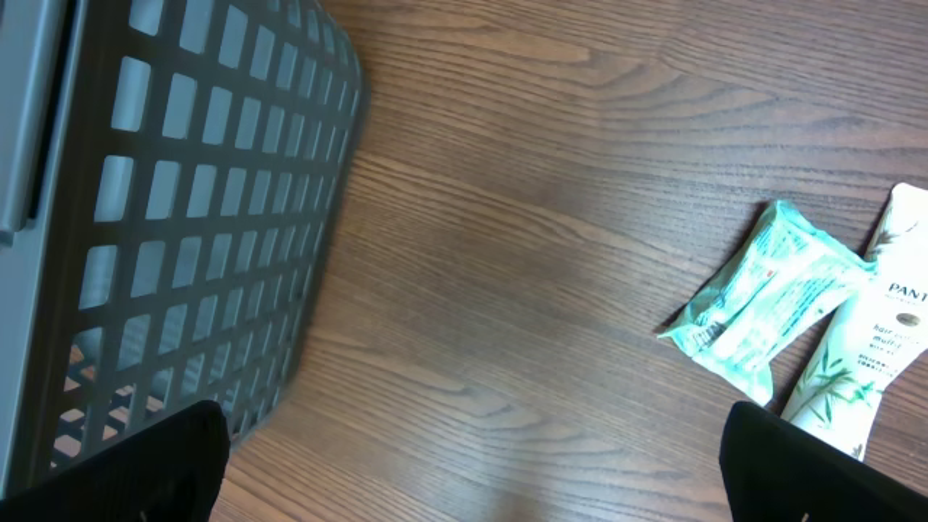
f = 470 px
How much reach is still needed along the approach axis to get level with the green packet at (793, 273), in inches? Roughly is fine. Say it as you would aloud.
Eight inches.
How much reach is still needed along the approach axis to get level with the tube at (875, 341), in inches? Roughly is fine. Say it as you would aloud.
Seven inches.
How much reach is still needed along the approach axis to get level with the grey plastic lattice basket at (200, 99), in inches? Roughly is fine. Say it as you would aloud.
Six inches.
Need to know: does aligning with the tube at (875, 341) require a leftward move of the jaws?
No.
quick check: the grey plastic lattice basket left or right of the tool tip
Left.
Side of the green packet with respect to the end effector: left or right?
Right.
